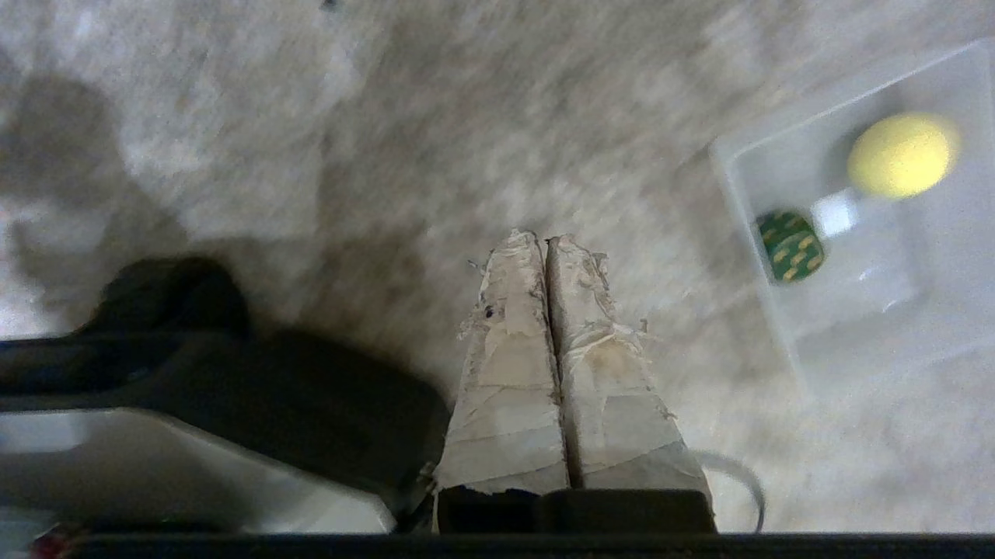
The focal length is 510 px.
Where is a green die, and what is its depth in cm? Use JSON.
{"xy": [790, 247], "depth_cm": 42.6}
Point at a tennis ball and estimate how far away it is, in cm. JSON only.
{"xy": [901, 156], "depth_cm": 38.7}
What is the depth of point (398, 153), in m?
0.454
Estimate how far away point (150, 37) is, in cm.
41.9
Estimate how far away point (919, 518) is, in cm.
64.2
